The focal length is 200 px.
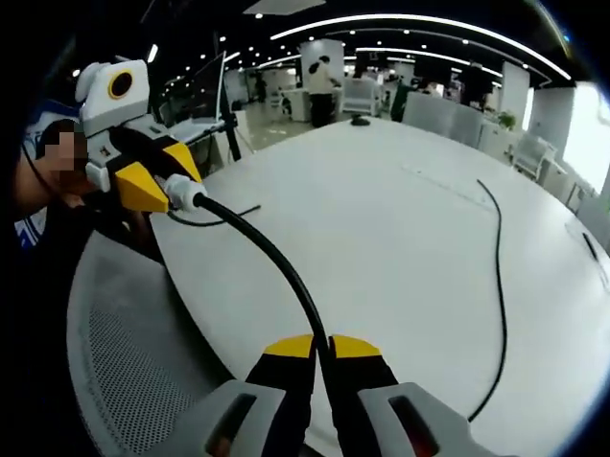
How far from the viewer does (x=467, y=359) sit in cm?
14.9

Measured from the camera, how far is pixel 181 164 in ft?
0.405

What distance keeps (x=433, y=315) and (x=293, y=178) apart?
421mm

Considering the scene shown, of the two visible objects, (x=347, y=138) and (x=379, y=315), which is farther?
(x=347, y=138)

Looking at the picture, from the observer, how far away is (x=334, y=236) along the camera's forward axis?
0.336 meters

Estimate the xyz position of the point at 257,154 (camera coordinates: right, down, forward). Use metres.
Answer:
(-0.168, -0.259, 0.667)

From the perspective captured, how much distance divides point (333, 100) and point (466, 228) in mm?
3598

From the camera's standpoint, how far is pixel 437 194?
15.96 inches

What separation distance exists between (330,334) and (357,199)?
0.279 meters

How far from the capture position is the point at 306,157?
0.598 metres

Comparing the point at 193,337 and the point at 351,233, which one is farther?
the point at 351,233

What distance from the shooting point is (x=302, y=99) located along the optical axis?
342.1 centimetres

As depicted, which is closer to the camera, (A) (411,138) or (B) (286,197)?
(B) (286,197)

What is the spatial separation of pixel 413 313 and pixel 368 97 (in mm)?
2983

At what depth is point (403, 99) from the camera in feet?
6.387

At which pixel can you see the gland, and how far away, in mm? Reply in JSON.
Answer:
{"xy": [187, 194], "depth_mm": 101}

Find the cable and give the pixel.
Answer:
(281,260)

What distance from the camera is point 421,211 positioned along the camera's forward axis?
36.4 centimetres

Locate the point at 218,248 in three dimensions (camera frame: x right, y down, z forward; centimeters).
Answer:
(-15.6, 3.5, 33.9)
